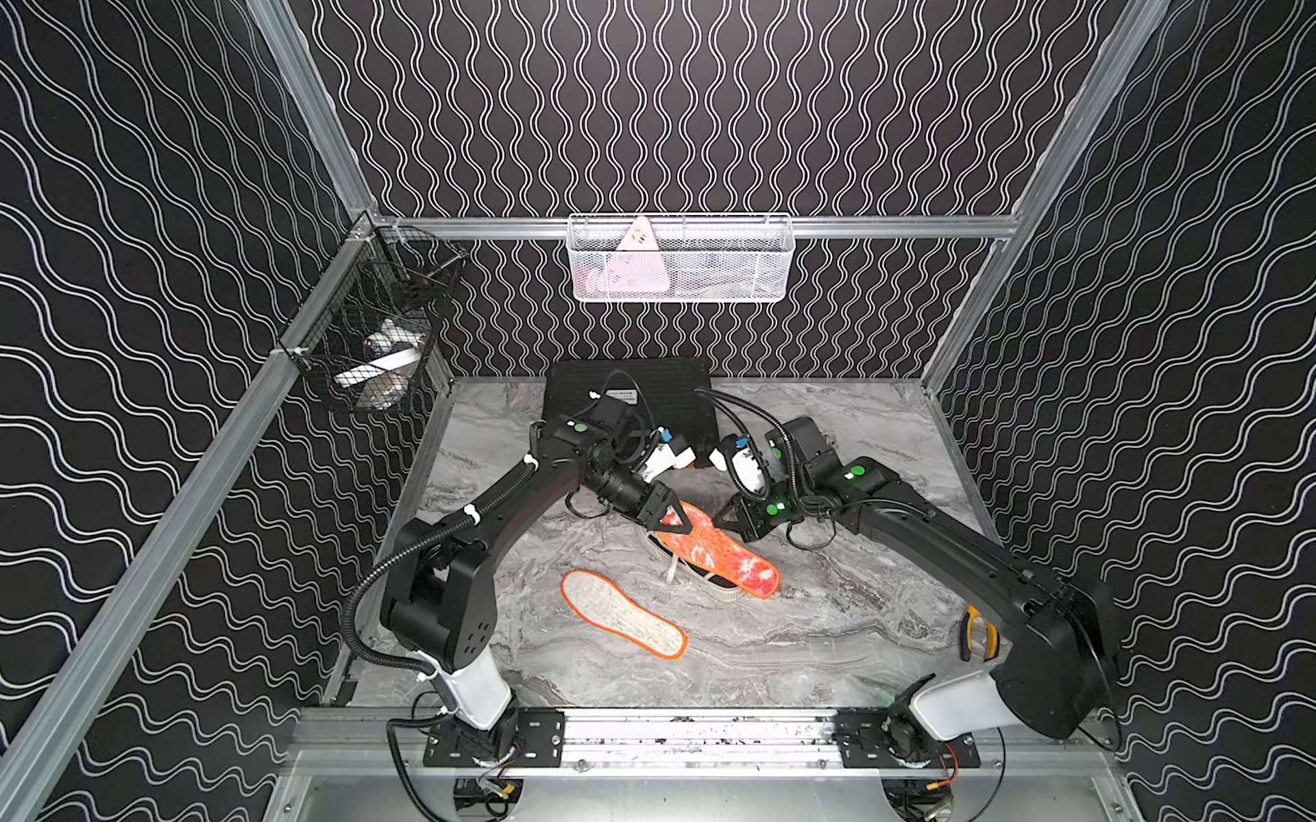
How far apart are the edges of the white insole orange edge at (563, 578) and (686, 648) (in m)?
0.245
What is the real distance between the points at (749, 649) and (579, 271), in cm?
70.5
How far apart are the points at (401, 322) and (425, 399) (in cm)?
32.1
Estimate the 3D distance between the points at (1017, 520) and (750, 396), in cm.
57.9
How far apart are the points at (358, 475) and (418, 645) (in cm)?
55.9
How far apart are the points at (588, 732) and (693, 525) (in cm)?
35.2
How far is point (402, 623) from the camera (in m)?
0.480
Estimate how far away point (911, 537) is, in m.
0.522
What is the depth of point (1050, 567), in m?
0.875
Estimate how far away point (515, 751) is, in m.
0.740
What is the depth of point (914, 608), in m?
0.887
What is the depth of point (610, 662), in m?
0.831
